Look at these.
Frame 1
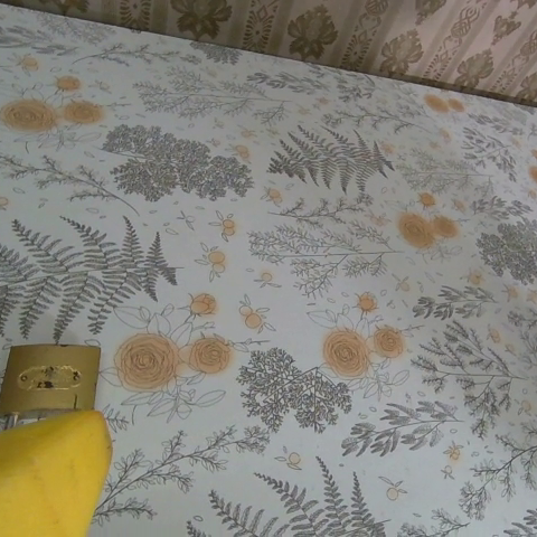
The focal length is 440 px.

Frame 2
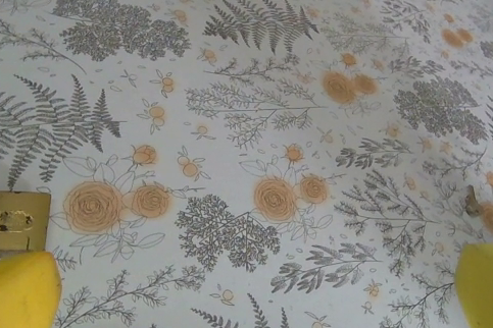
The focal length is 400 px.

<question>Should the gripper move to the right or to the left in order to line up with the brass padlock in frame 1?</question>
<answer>left</answer>
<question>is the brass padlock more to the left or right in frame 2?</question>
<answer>left</answer>
